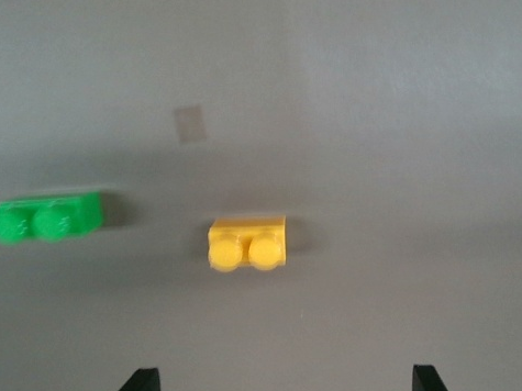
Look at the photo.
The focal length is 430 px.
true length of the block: 63 mm
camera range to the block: 355 mm
